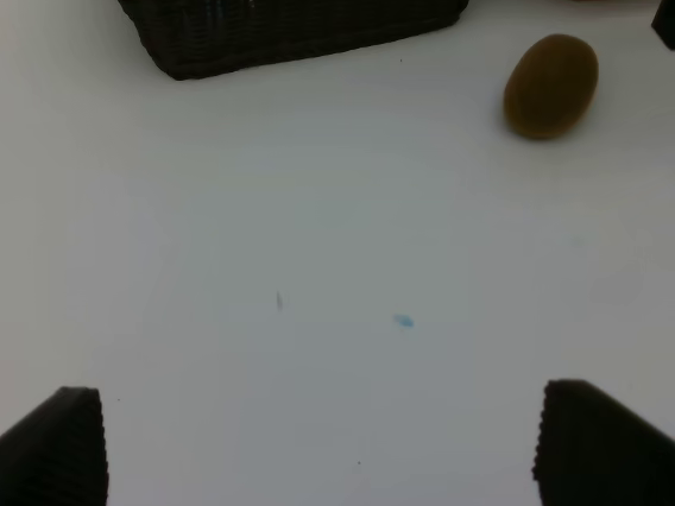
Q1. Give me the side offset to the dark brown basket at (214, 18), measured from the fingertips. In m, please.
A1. 0.058 m to the left

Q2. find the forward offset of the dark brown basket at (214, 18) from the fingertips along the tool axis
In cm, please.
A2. Roughly 38.6 cm

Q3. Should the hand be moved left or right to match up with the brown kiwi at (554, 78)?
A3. Right

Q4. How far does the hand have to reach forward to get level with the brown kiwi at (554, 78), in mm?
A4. Roughly 362 mm

